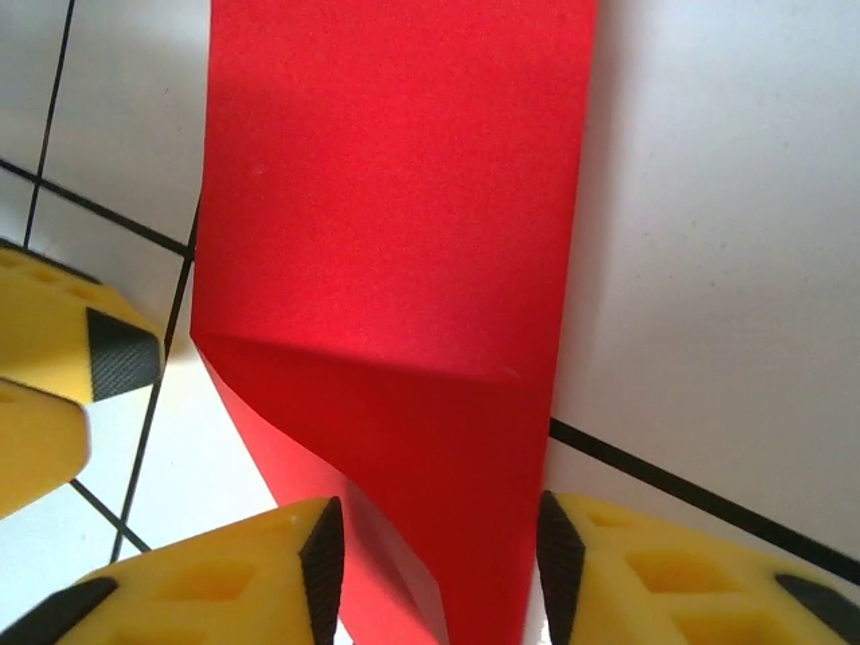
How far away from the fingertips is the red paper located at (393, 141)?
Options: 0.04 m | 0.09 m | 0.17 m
0.09 m
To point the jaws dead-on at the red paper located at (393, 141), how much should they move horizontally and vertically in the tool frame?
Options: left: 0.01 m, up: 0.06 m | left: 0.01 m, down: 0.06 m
left: 0.01 m, up: 0.06 m
